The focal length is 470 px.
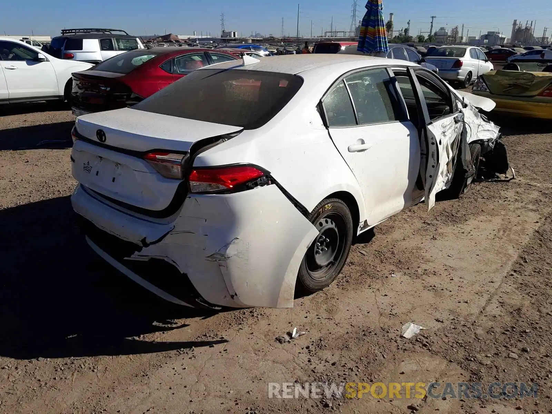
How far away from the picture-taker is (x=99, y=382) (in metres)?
2.62

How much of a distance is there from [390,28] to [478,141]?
43.7 m

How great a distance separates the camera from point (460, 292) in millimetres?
3609

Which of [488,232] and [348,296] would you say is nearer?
[348,296]

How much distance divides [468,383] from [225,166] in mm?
1850

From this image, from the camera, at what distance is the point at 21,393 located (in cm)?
253

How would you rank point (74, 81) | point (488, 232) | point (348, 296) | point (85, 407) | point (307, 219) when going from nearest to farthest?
point (85, 407) < point (307, 219) < point (348, 296) < point (488, 232) < point (74, 81)

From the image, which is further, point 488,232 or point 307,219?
point 488,232

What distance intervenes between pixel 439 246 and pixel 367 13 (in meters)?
6.38

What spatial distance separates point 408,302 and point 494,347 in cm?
67

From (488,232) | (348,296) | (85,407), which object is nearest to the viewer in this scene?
(85,407)

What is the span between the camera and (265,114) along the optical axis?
10.1 feet

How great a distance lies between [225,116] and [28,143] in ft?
20.1

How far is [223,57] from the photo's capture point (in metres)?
9.54

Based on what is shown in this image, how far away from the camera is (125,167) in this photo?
2.88 meters

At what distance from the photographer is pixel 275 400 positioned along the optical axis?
2.52 meters

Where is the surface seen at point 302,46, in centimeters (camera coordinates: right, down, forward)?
(326, -2012, 5859)

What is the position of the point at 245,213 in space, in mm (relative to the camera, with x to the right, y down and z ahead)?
(-172, 37, 2605)

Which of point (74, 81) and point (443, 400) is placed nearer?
point (443, 400)

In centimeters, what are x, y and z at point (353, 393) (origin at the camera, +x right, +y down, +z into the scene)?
(43, 103, 258)

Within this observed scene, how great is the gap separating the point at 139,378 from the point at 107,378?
176 millimetres

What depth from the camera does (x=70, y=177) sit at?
19.7ft

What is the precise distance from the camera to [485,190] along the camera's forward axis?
19.5 feet
